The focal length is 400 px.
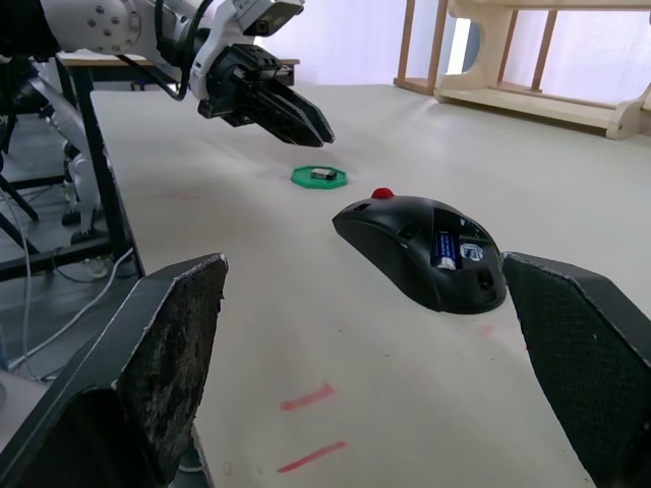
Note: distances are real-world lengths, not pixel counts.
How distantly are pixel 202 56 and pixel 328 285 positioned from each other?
21.6 centimetres

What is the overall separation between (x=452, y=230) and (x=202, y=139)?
32.8 cm

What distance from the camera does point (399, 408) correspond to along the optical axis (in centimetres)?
14.1

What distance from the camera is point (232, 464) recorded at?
0.392 feet

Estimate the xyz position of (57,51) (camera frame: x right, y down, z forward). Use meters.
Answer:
(-0.218, -0.152, 0.323)

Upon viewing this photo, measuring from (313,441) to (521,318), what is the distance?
0.249 ft

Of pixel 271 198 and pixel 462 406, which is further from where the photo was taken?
pixel 271 198

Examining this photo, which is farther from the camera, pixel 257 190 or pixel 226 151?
pixel 226 151

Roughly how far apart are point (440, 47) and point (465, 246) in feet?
2.450

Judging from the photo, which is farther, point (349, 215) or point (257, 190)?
point (257, 190)

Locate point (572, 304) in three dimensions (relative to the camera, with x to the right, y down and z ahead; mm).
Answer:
(45, 12, 73)

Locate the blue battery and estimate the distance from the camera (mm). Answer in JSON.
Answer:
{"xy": [442, 247], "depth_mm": 196}

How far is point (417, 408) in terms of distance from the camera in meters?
0.140

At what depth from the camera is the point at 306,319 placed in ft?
0.594

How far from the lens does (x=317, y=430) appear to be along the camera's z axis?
0.431 ft

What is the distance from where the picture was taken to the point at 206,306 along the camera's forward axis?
89 millimetres

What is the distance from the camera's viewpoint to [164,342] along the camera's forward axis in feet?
0.219

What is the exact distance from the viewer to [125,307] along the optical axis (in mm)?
67
